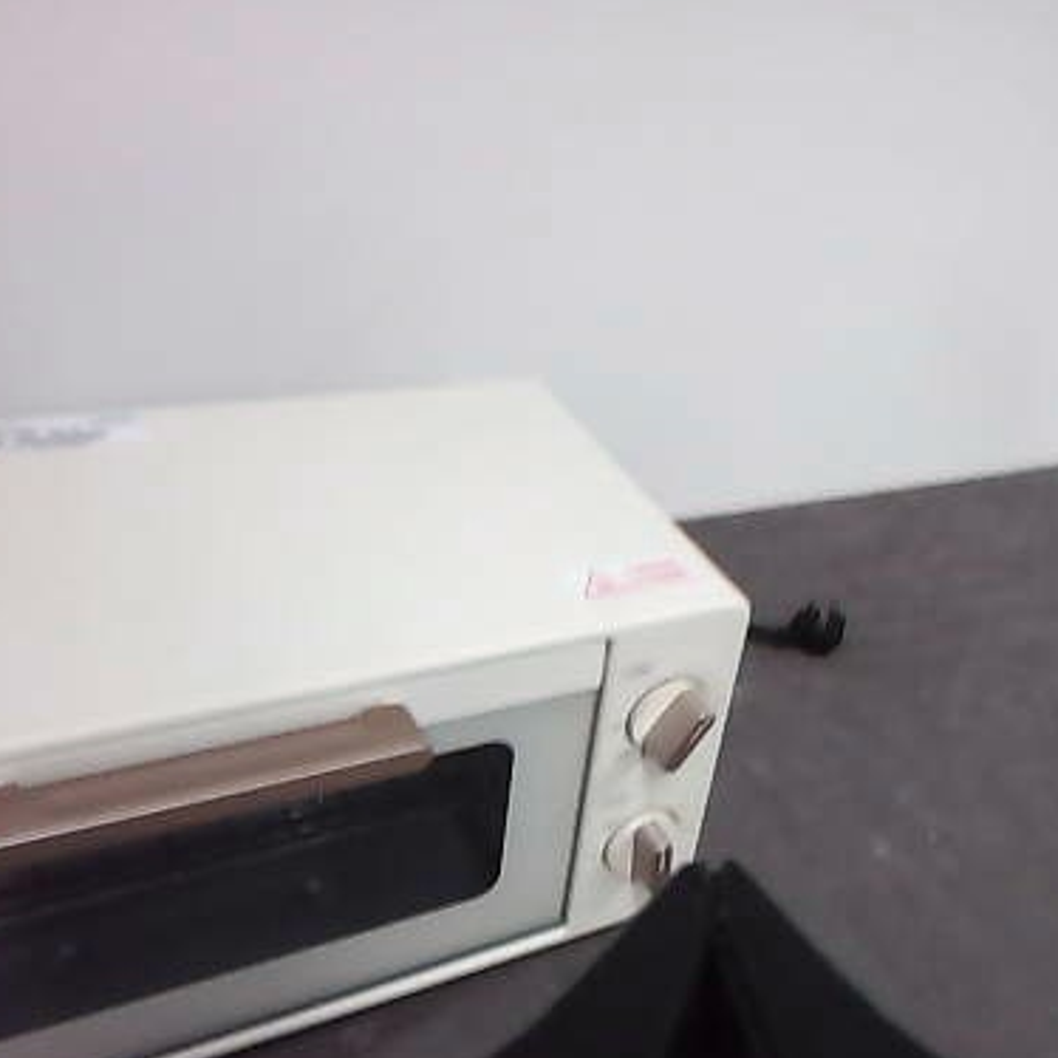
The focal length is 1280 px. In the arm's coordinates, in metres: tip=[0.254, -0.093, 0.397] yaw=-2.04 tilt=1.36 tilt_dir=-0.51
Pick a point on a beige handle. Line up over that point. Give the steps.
Beige handle: pixel (18, 827)
Spot straight below the gripper: below the picture
Offset right in the picture ~ -0.171 m
Offset up in the picture ~ 0.196 m
Picture right, in the arm's axes = (cos(yaw), sin(yaw)) = (cos(-2.04), sin(-2.04)) = (-0.452, -0.892)
Picture up, in the arm's axes = (-sin(yaw), cos(yaw)) = (0.892, -0.452)
Move = offset right * picture right + offset up * picture up = -0.171 * (-0.452, -0.892) + 0.196 * (0.892, -0.452) = (0.252, 0.064) m
Goal = tip + move = (0.254, -0.093) + (0.252, 0.064) = (0.506, -0.029) m
Length of the move = sqrt(0.252**2 + 0.064**2) = 0.260 m
Lined up before moving (within 0.02 m)? 0.260 >= 0.02, so no
